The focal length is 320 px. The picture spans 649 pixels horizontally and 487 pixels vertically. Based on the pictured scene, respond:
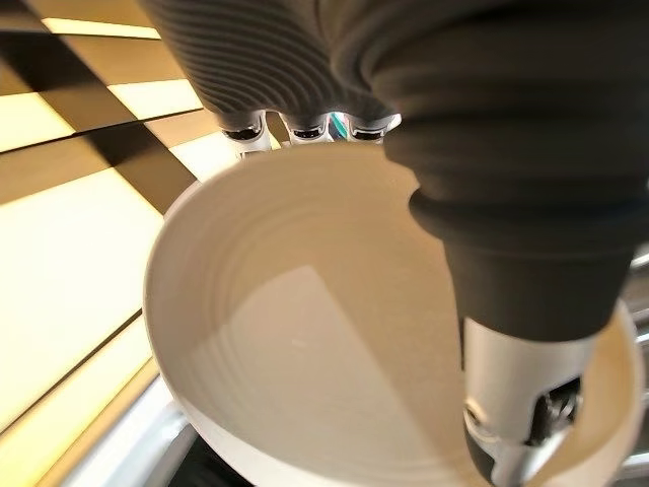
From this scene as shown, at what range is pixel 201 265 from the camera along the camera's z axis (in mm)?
155

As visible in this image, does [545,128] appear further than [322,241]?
No

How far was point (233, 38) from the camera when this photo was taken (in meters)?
0.069

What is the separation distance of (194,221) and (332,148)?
73 millimetres

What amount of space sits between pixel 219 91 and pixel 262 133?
0.117 ft

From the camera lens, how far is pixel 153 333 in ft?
0.527

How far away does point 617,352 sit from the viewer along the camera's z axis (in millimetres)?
98

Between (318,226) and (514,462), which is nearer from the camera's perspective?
(514,462)

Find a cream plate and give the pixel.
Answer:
(335,334)

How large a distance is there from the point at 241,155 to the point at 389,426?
15.0 cm

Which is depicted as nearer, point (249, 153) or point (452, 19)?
point (452, 19)

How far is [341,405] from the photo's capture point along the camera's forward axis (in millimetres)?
171

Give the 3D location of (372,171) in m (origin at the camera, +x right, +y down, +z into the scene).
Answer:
(0.014, -0.031, 0.107)

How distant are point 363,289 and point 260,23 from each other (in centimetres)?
11.1

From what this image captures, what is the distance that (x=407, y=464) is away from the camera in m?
0.161

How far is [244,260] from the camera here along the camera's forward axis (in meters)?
0.157

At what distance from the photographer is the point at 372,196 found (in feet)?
0.378

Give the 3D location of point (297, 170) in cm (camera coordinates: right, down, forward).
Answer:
(-1.2, -3.4, 11.8)
